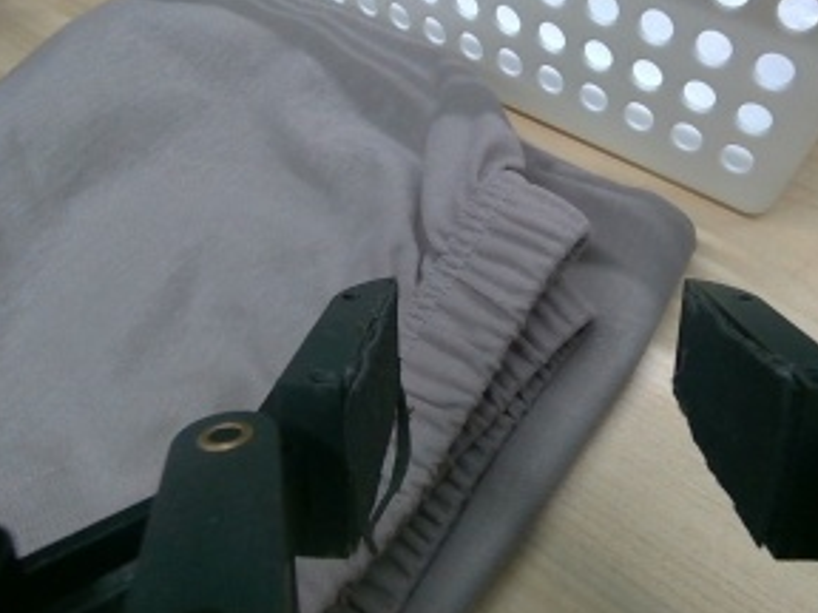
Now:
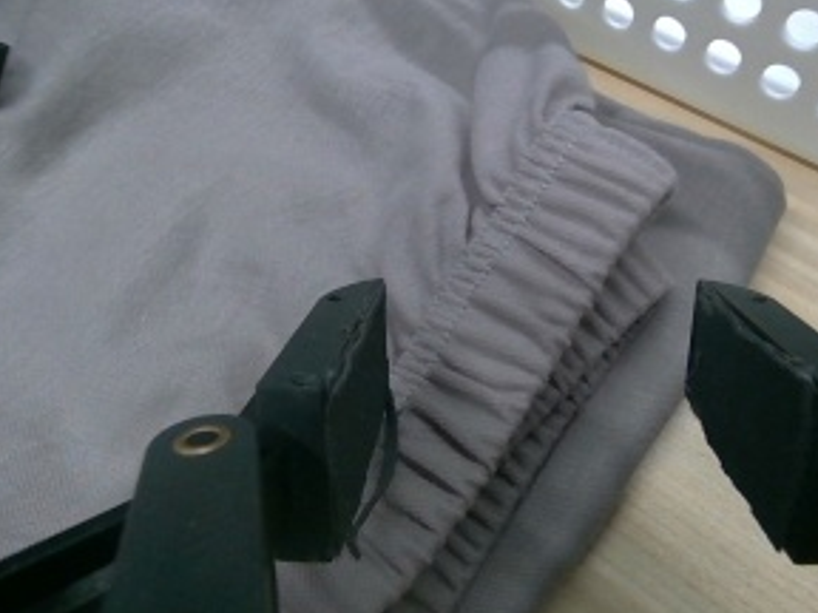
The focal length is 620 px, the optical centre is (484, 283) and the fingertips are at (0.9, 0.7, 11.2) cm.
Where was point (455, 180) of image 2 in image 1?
[408, 231]
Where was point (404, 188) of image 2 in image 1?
[366, 239]
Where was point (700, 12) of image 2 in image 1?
[616, 81]
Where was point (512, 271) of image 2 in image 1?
[453, 308]
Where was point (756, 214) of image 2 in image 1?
[668, 251]
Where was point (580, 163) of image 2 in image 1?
[508, 216]
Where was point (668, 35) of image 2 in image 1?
[593, 99]
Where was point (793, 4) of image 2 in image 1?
[686, 76]
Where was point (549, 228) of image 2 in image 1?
[482, 271]
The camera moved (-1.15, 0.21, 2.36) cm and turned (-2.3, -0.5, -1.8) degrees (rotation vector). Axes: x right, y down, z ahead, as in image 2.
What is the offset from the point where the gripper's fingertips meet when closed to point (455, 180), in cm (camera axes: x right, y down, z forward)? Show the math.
Match in image 1: (408, 231)
Lens distortion: small
Corrected for the turn = (408, 231) rotated by (2.3, 0.5, 1.8) degrees = (415, 204)
Shift in x = 415 − 455 = -40 px
Pixels from centre = 415 − 484 = -69 px
Depth = (focal length × move right − pixels from centre × move ahead) ÷ shift = (620 × (-1.15) − (-69) × 2.36) ÷ (-40) = (-713 − (-162.84)) ÷ (-40) = -550.16 ÷ (-40) = 13.8 cm
Right of the camera = (x − centre x) × depth ÷ focal length = (455 − 484) × 13.8 ÷ 620 = -0.6 cm
Down from the camera = (y − centre y) × depth ÷ focal length = (180 − 283) × 13.8 ÷ 620 = -2.3 cm
From the fingertips = (right, down, depth) − fingertips = (-0.6, -2.3, 13.8) − (0.9, 0.7, 11.2) = (-1.5, -3.0, 2.6) cm
Would the fingertips close on that exact spot? no
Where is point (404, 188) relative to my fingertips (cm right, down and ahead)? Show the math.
Match in image 1: (366, 239)
Lens distortion: small
Corrected for the turn = (366, 239) rotated by (2.3, 0.5, 1.8) degrees = (373, 210)
Shift in x = 373 − 404 = -31 px
Pixels from centre = 373 − 484 = -111 px
Depth = (focal length × move right − pixels from centre × move ahead) ÷ shift = (620 × (-1.15) − (-111) × 2.36) ÷ (-31) = (-713 − (-261.96)) ÷ (-31) = -451.04 ÷ (-31) = 14.5 cm
Right of the camera = (x − centre x) × depth ÷ focal length = (404 − 484) × 14.5 ÷ 620 = -1.9 cm
Down from the camera = (y − centre y) × depth ÷ focal length = (188 − 283) × 14.5 ÷ 620 = -2.2 cm
From the fingertips = (right, down, depth) − fingertips = (-1.9, -2.2, 14.5) − (0.9, 0.7, 11.2) = (-2.8, -2.9, 3.3) cm
Would the fingertips close on that exact spot? no
